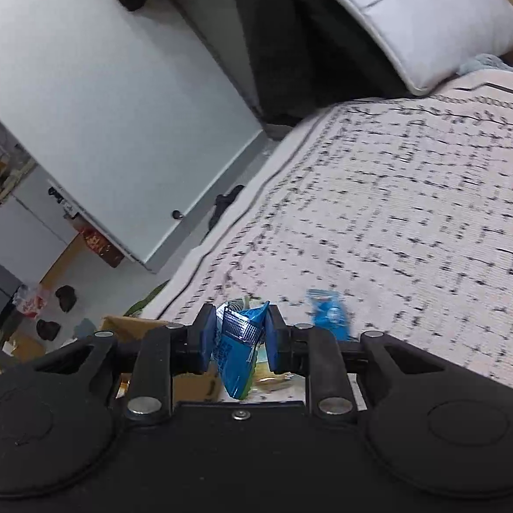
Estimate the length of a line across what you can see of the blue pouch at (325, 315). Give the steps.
Real size ≈ 3.4 cm
Edges: (311, 318), (346, 311)
Size in pixels = √((346 - 311)² + (318 - 311)²) = 36 px
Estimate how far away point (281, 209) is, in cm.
46.1
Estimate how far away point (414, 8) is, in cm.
37.7
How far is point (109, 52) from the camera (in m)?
1.152
